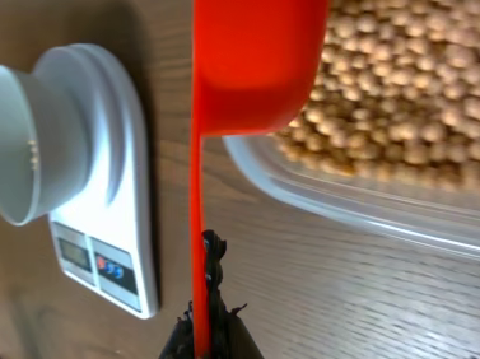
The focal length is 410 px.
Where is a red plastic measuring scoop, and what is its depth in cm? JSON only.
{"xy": [259, 14], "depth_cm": 8.8}
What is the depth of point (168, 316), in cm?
34.0
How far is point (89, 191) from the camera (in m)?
0.323
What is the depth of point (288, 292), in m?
0.246
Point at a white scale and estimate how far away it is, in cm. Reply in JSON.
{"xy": [101, 220], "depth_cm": 34.7}
